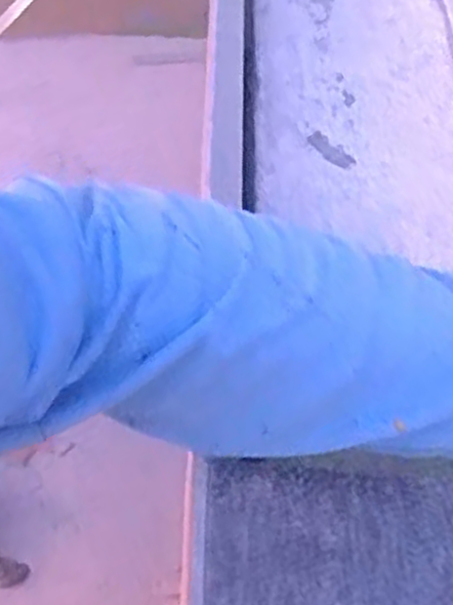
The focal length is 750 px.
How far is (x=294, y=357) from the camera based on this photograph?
0.869ft

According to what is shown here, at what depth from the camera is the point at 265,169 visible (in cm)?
44.7

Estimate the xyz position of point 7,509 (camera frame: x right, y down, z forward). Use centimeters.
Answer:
(-21.3, 19.6, 73.8)

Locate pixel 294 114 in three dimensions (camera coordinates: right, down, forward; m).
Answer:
(0.042, -0.119, 0.473)

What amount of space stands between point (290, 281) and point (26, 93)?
0.847 m

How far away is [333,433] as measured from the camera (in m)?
0.284

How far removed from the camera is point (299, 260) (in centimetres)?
26.9

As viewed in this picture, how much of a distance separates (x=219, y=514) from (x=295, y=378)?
0.070m

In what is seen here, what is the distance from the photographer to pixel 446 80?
1.610 ft

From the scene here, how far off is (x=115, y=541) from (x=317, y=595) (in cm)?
46.2

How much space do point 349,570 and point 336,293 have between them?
0.104 m

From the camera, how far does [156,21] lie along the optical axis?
1.008 m

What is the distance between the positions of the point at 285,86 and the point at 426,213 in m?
0.122

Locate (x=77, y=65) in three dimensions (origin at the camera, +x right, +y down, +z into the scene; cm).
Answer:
(-20.8, -33.2, 100.5)

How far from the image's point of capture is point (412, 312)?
0.903 feet

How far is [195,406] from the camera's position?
279 millimetres

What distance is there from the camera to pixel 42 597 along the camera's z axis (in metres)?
0.702

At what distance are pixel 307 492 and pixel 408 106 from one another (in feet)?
0.885
